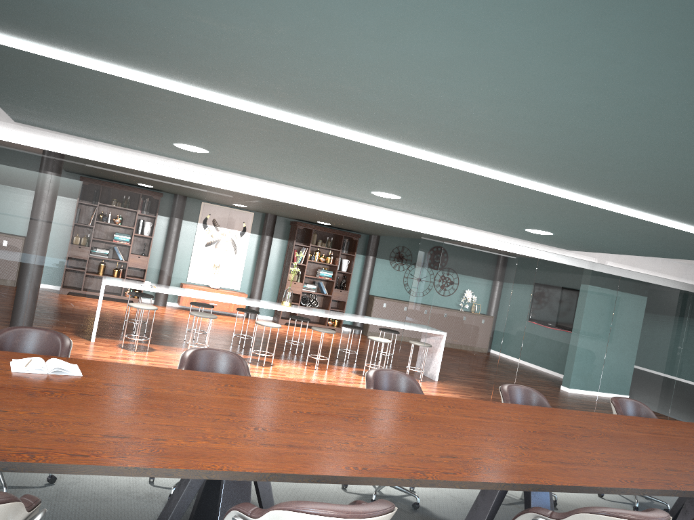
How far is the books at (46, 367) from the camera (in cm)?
272.6
